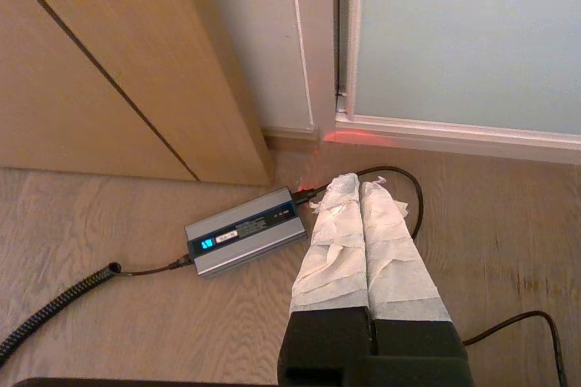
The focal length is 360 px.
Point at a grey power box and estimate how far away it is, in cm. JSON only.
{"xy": [240, 234], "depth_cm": 70.3}
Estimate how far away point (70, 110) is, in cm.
55.3
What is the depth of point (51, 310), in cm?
69.9
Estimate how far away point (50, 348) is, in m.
0.70
